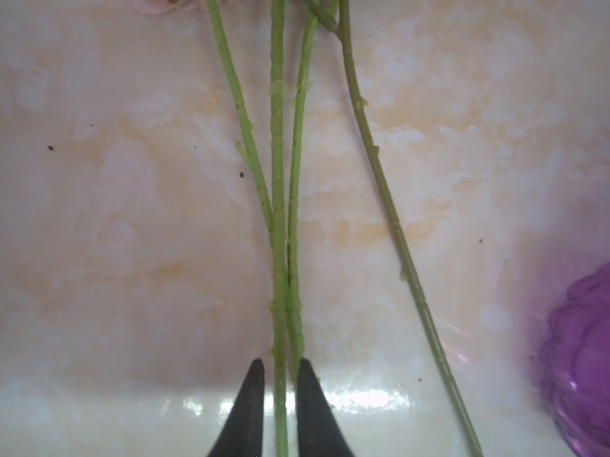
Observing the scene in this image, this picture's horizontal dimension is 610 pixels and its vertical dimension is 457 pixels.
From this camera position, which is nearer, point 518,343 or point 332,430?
point 332,430

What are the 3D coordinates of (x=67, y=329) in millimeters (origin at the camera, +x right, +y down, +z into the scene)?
(-101, 40, 99)

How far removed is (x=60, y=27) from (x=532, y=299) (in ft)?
0.812

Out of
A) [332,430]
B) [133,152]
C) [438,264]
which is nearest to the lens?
[332,430]

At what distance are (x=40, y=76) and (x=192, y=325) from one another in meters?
0.119

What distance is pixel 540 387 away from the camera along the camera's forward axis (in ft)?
0.455

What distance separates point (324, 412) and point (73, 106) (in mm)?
145

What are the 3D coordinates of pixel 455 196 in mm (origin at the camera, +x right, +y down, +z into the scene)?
(72, -15, 132)

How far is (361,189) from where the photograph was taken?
0.123m

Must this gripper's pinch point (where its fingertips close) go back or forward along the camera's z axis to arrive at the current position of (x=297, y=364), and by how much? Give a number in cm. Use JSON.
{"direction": "forward", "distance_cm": 2.2}

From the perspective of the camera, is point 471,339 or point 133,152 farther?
point 471,339

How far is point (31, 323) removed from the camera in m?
0.096

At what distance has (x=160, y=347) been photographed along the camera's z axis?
4.17 inches

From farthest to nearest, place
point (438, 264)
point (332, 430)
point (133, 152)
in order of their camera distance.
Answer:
point (438, 264)
point (133, 152)
point (332, 430)

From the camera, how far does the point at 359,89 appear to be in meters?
0.124

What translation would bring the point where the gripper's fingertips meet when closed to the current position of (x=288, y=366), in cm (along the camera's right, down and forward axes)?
(0.3, 0.7, 2.2)

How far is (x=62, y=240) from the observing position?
3.89 inches

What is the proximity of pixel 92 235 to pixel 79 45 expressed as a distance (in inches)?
3.03

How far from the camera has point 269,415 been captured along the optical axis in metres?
0.114

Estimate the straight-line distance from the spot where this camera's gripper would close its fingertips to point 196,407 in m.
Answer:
0.046

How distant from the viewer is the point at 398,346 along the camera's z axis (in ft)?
0.414

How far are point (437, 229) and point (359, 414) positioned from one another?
0.293 ft

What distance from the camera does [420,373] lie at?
0.420 feet

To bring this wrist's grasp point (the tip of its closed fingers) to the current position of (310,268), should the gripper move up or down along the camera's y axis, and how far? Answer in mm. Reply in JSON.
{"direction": "up", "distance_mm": 33}

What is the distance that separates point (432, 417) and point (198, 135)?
0.540ft

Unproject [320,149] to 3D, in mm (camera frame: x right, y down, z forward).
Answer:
(6, -34, 120)
